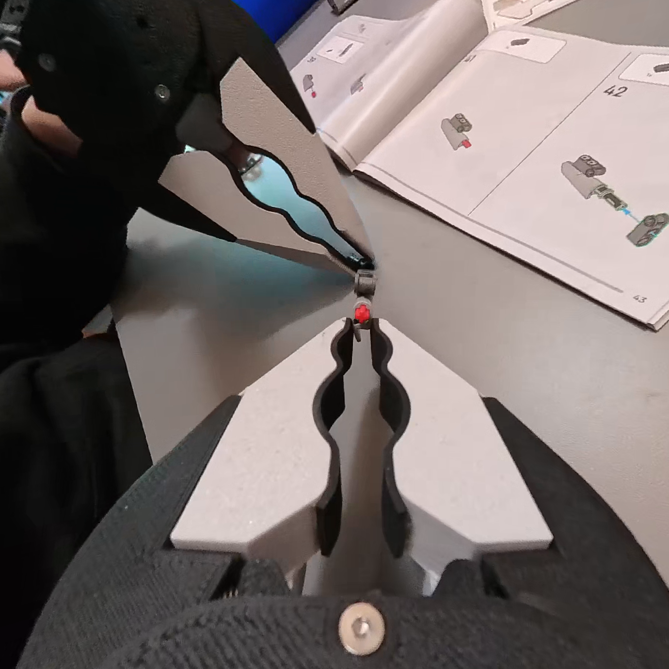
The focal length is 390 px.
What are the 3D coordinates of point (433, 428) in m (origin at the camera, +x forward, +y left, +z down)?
(0.083, -0.022, 0.021)

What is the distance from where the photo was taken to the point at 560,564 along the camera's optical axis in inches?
2.21

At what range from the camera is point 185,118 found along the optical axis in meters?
0.18

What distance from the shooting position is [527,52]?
226 mm

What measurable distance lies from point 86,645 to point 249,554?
0.02 metres

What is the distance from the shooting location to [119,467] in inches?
10.06

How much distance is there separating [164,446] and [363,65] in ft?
1.01

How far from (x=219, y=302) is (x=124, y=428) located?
10.6 cm

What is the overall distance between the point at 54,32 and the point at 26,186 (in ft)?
0.44

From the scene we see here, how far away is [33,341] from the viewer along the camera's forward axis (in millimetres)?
344

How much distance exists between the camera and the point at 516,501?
66mm

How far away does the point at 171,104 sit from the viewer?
0.17 m

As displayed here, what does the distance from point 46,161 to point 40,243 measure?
71mm

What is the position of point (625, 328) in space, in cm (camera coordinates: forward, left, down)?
(13.3, -10.5, -0.2)

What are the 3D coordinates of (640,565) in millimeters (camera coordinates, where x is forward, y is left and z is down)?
(55, -48, 36)

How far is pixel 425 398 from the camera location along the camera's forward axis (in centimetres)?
9.1

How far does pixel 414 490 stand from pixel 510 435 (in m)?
0.03

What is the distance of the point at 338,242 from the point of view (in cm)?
23.5
